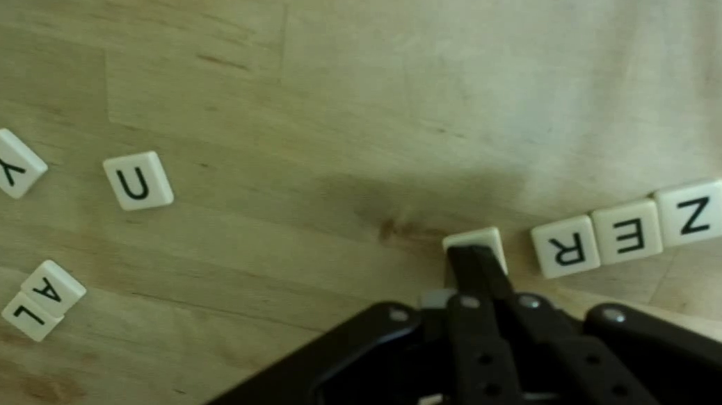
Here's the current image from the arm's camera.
1. Would you mind estimating how wide the tile at column 563, row 239 is? A rough figure will do. Answer in a sentence.
The tile at column 563, row 239 has a width of 2 cm.
2. i need the depth for the tile at column 563, row 239
A rough figure will do. Answer in a sentence.
Relative to the camera, the tile at column 563, row 239 sits at a depth of 17 cm.
